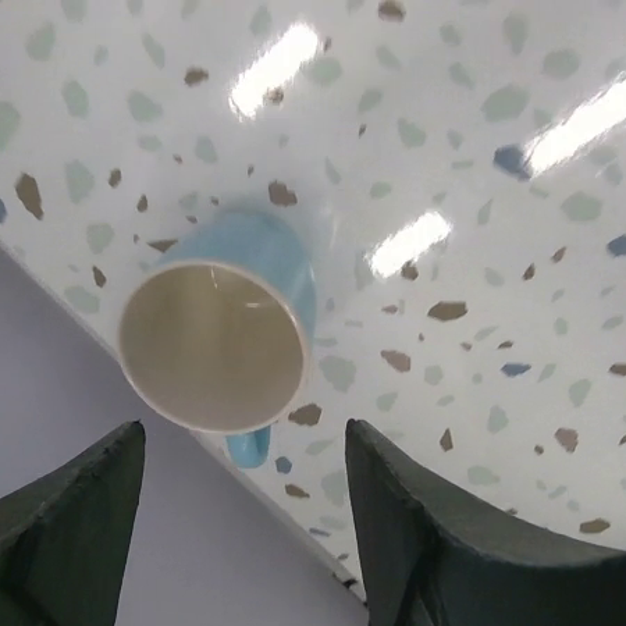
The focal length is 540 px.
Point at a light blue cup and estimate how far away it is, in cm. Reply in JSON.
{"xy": [216, 327], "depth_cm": 29.3}
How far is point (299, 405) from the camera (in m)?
0.356
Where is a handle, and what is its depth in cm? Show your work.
Position in the image: (249, 445)
Edges: (229, 454), (267, 445)
Apparent size = sqrt((267 - 229)^2 + (454 - 445)^2) = 39 px
Real size: about 1.9 cm
Depth = focal length * real size / apparent size = 540 * 1.9 / 39 = 26.3 cm
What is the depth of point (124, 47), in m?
0.266
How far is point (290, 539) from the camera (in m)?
0.434
